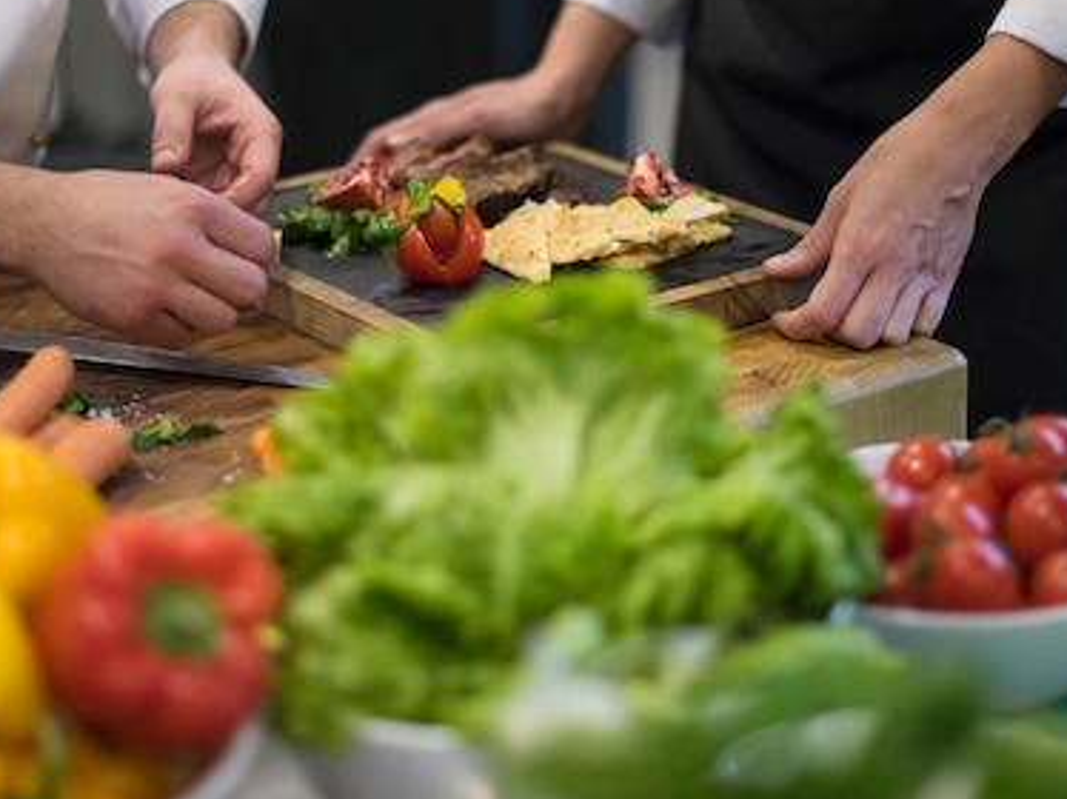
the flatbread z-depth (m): 2.03
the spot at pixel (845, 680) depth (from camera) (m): 1.28
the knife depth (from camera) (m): 1.95
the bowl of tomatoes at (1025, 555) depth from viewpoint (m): 1.49
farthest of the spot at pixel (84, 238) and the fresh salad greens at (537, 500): spot at pixel (84, 238)
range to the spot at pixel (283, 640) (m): 1.33
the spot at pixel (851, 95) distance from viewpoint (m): 2.27
